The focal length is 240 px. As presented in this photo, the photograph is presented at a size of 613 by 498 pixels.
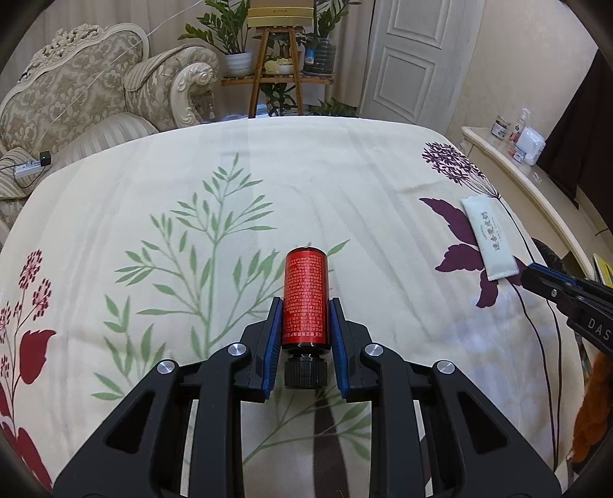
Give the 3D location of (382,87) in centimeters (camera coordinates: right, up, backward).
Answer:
(62.3, 133.5, -156.3)

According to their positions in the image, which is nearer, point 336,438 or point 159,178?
point 336,438

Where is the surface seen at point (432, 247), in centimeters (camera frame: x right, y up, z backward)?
(10.2, 0.0, -17.5)

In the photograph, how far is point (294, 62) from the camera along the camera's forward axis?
88.1cm

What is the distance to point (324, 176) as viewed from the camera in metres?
0.216

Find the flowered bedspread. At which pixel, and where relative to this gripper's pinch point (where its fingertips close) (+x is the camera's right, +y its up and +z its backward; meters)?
(268,172), offset (-0.036, 0.105, -0.083)

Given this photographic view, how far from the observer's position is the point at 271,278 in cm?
14.9

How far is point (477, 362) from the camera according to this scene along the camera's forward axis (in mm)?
117

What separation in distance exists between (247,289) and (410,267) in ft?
0.377

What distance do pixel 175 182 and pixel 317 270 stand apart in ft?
0.575

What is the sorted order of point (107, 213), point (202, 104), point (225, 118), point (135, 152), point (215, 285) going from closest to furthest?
1. point (215, 285)
2. point (107, 213)
3. point (135, 152)
4. point (202, 104)
5. point (225, 118)

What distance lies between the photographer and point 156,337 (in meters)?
0.115

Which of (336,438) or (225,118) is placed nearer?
(336,438)

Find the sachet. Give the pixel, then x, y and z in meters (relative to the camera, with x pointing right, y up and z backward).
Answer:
(489, 234), at (0.170, 0.013, -0.173)

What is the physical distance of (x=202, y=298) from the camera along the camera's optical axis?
0.135m

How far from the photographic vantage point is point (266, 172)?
215 millimetres

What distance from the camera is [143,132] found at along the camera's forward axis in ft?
1.992

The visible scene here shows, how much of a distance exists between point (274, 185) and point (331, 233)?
0.232 feet

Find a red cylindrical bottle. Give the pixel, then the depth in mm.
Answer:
(305,284), 112 mm

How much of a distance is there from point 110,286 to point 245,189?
0.140 metres
